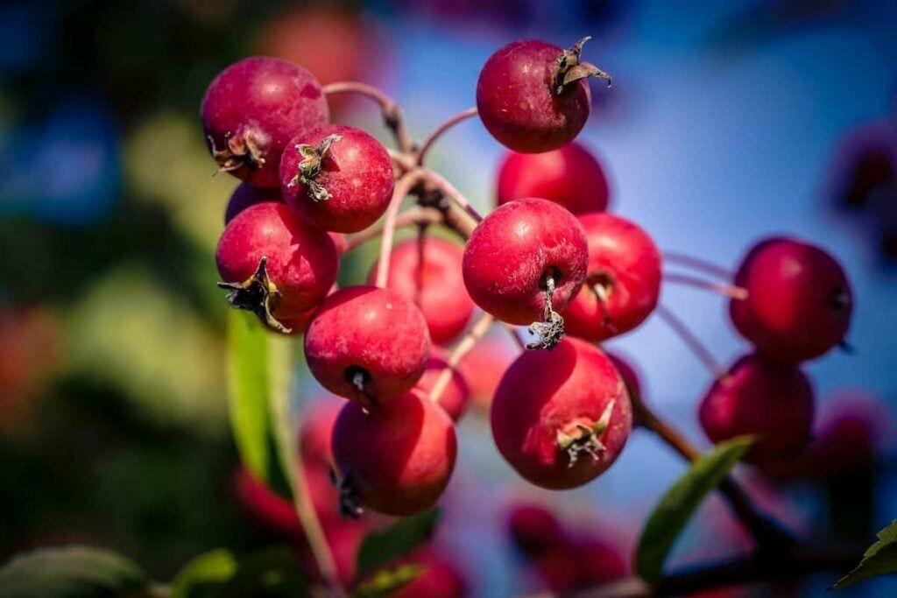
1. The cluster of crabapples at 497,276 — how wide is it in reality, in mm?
Approximately 83 mm
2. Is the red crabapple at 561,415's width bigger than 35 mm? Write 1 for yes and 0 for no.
0
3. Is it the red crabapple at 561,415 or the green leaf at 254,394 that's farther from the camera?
The green leaf
